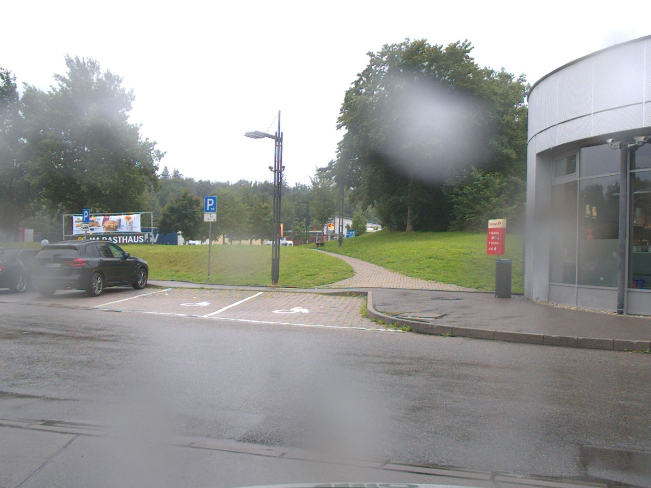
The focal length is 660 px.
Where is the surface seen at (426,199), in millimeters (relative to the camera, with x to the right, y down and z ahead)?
(7012, -2970, 45485)

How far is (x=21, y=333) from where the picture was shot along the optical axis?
1130 cm

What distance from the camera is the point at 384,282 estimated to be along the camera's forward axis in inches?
875

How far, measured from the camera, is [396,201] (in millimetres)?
49159

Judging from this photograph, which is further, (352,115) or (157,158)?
(157,158)

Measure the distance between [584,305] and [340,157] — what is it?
29899 mm

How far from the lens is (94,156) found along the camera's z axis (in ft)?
168

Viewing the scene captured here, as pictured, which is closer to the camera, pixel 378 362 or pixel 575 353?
pixel 378 362

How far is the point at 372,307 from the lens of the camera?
1442 cm

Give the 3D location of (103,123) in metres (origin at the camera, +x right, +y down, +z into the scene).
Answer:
(-16.78, -8.66, 49.74)

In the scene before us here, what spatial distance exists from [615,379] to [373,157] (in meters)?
38.1

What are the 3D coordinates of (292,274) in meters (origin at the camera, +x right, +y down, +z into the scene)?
(-1.27, 1.11, 25.13)

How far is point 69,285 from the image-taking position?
19508 mm

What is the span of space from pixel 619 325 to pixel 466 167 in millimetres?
33414

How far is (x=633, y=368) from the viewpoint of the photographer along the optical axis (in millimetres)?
8357

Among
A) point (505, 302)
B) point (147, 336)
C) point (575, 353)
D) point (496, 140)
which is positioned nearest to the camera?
point (575, 353)

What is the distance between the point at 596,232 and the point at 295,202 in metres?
56.0

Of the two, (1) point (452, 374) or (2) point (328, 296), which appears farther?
(2) point (328, 296)

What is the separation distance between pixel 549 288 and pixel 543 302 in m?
0.43

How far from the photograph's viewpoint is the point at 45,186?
49902 mm

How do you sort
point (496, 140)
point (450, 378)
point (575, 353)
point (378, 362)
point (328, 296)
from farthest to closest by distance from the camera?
point (496, 140), point (328, 296), point (575, 353), point (378, 362), point (450, 378)

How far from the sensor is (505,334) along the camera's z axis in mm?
10607

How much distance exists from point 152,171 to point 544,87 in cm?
4249
